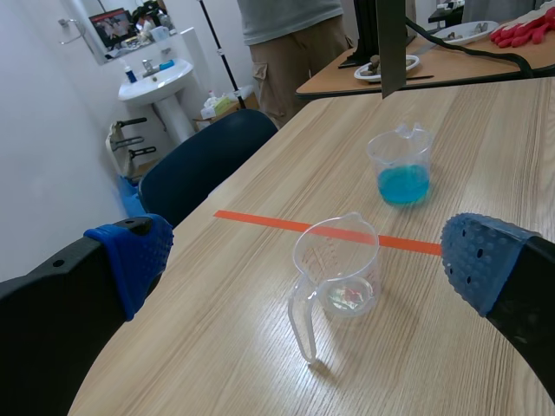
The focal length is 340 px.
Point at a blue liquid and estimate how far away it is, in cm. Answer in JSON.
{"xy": [403, 184], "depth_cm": 49.3}
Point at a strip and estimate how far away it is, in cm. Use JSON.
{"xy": [408, 244], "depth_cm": 45.1}
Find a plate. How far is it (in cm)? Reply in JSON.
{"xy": [373, 78], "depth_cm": 93.3}
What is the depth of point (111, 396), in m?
0.407
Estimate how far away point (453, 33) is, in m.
1.056
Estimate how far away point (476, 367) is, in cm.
30.8
